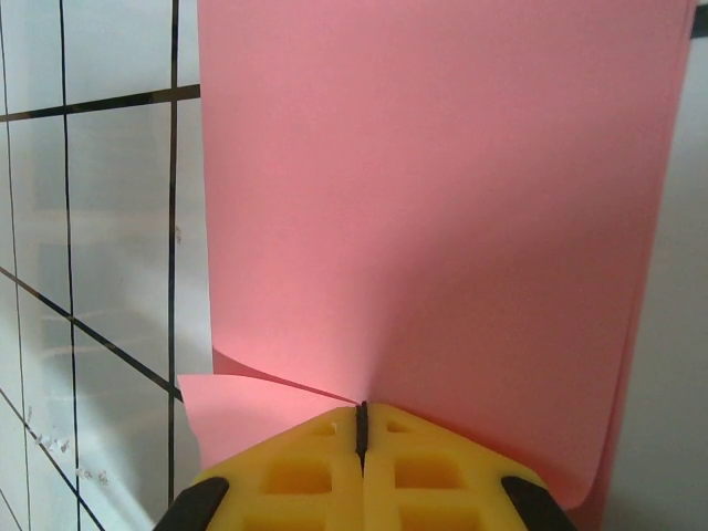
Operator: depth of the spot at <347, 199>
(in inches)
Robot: Estimated at 3.6 inches.
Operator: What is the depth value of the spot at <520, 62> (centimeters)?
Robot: 6.7 centimeters.
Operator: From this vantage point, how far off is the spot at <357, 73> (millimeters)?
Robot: It's roughly 87 millimeters from the lens.
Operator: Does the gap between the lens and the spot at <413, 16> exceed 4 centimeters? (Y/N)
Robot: Y
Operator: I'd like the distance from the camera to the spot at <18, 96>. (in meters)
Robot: About 0.243 meters from the camera.
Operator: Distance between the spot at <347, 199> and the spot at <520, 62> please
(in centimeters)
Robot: Straight line: 4.1 centimeters.
